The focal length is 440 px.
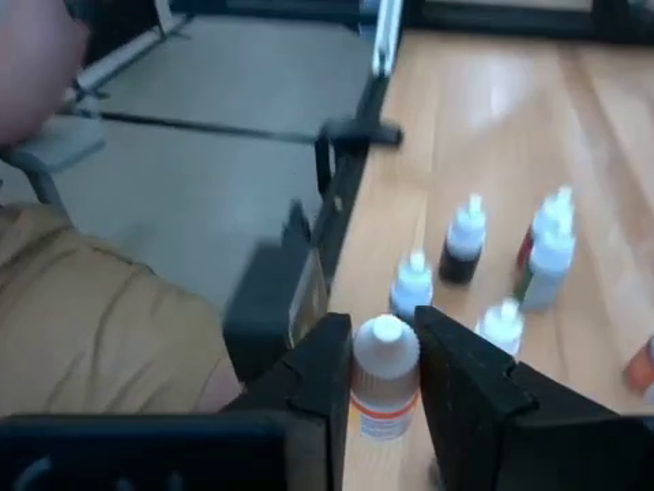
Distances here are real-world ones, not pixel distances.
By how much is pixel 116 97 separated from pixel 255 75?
714 millimetres

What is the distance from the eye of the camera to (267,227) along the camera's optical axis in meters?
1.540

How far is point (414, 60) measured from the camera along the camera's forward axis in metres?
0.436

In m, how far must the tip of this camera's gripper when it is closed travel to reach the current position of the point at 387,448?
0.089

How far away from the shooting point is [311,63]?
98.46 inches

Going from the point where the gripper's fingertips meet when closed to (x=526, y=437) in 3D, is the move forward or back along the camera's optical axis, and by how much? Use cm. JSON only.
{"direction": "back", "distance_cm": 5.5}

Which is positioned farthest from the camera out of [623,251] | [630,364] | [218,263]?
[218,263]

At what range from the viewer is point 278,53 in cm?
260.2

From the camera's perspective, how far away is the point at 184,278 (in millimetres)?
1373

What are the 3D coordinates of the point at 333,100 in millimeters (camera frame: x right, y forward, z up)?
(31, 2182, 716)

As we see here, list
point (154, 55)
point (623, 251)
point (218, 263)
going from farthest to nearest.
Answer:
point (154, 55)
point (218, 263)
point (623, 251)

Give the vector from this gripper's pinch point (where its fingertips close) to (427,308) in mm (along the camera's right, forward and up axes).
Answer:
(10, -5, 4)

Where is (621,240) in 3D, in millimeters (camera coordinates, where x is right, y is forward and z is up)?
(172, 251, 3)

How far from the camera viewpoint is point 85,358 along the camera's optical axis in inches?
17.76

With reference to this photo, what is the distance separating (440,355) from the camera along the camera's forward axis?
0.083 metres

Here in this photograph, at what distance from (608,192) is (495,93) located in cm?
14.6

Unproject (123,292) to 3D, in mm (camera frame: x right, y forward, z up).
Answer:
(-222, 486, -51)

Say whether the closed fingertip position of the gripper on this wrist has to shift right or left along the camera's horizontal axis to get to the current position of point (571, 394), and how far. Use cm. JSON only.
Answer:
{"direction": "right", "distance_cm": 2.2}

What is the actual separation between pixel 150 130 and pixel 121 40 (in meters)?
0.988

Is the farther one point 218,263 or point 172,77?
point 172,77

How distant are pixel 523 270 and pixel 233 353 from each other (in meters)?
0.141

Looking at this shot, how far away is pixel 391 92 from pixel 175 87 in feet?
7.267

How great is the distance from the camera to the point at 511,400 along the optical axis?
6.1cm

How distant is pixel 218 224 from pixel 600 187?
138.1cm

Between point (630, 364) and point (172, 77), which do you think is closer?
point (630, 364)

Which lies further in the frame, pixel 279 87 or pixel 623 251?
pixel 279 87

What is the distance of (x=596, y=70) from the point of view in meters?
0.414
